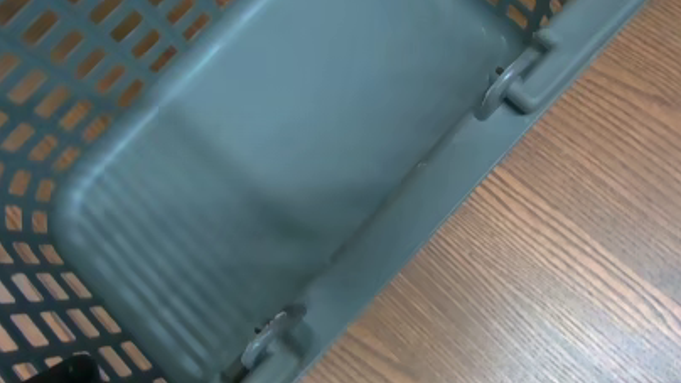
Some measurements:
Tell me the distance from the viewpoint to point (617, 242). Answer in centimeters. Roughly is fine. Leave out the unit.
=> 39
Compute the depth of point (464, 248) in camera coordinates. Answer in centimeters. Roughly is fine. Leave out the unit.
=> 41
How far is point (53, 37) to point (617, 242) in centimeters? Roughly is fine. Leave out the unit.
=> 41
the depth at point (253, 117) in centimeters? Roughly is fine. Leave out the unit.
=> 45
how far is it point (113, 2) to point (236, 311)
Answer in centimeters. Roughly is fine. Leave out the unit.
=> 23
